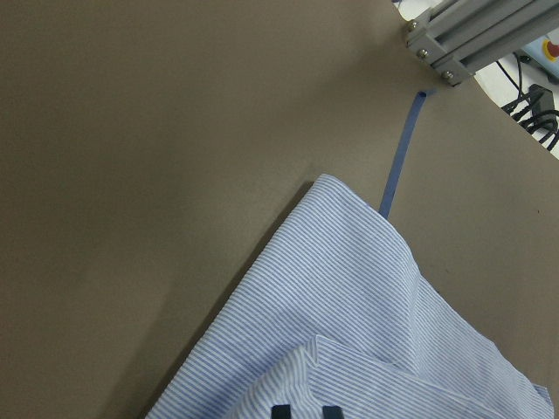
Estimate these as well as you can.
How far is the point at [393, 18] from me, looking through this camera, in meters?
0.364
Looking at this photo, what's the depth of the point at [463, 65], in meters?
0.358
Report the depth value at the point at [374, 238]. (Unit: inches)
11.0
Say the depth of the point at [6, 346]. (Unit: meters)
0.195
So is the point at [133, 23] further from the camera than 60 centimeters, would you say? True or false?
False
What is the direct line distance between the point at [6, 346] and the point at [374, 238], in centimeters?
22.0
